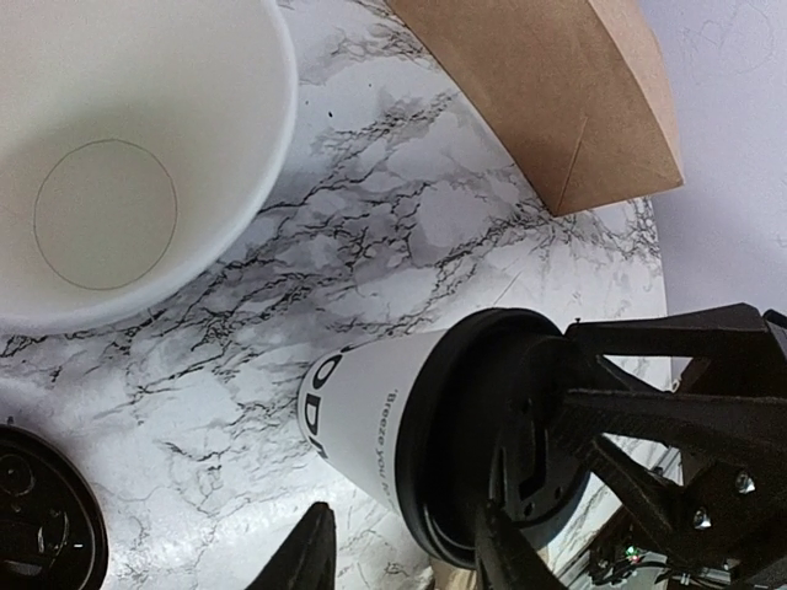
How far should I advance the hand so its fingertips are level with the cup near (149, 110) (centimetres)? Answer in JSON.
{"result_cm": 7.0}
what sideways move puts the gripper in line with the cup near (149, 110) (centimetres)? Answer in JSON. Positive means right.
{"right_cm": -8.8}
